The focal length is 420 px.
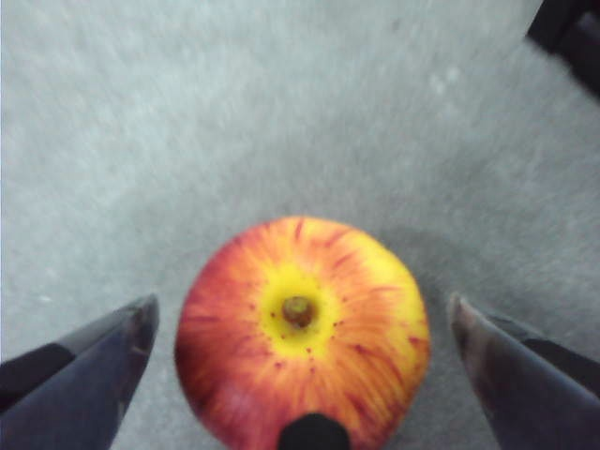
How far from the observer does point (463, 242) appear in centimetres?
17.5

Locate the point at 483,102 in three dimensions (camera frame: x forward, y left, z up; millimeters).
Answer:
(199, -82, 57)

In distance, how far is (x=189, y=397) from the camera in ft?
0.35

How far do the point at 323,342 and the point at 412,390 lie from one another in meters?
0.02

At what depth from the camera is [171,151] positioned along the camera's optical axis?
20.2 centimetres

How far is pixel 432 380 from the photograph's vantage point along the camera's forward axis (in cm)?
15.6

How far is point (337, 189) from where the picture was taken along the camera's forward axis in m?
0.19

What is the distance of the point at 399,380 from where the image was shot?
0.10m

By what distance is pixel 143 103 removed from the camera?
214 mm

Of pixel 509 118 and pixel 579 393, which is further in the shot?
pixel 509 118

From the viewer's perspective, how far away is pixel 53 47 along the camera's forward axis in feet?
0.77

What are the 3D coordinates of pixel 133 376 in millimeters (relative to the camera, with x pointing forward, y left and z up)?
(113, 46, -41)

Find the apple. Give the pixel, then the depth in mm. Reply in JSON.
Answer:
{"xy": [300, 324], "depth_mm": 104}

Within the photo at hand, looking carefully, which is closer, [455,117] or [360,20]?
[455,117]

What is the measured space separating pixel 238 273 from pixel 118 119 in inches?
5.54

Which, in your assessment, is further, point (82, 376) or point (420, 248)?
point (420, 248)

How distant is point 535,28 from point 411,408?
0.600 ft

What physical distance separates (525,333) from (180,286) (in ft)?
0.42
